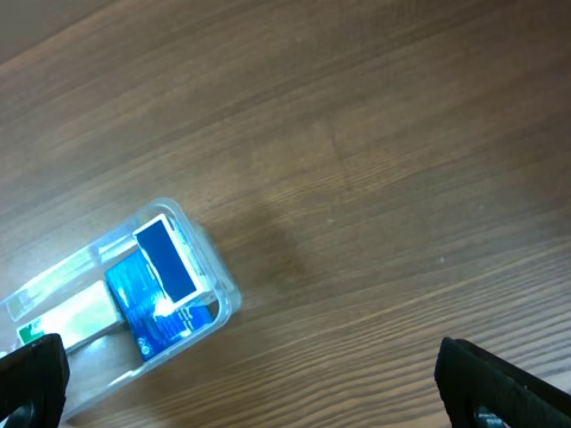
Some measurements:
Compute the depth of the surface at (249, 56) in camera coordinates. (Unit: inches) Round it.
about 19 in
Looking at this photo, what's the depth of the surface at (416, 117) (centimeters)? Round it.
about 43 cm
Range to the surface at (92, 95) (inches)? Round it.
about 20 in
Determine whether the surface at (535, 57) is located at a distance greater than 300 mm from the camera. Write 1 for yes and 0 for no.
1
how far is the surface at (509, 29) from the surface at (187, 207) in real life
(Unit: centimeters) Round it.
about 41 cm
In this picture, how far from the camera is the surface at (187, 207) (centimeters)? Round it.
about 46 cm
